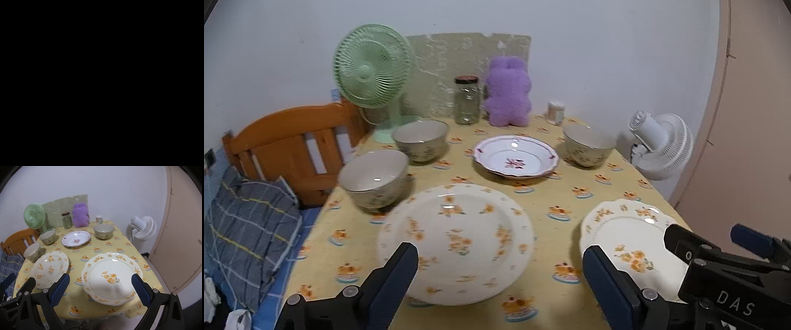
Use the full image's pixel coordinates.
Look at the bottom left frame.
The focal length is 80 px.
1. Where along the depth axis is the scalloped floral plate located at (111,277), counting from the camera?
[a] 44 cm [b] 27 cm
[b]
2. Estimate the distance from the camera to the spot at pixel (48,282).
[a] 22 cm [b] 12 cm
[a]
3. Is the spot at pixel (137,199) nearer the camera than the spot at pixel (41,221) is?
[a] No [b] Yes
[a]
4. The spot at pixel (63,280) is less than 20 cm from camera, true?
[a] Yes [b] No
[a]
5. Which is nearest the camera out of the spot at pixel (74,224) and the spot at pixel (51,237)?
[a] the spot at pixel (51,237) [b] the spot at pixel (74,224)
[a]
